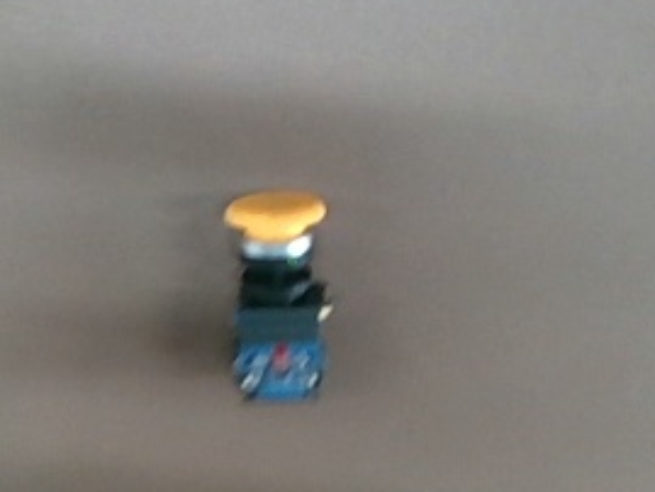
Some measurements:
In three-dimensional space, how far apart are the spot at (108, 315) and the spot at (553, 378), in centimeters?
19.2 cm.
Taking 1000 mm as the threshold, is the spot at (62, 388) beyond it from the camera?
No.
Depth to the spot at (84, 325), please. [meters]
0.390 m.
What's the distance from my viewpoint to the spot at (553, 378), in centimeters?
41.9 cm.
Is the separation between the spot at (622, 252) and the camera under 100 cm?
Yes.
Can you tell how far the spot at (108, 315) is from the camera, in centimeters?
39.0 cm.
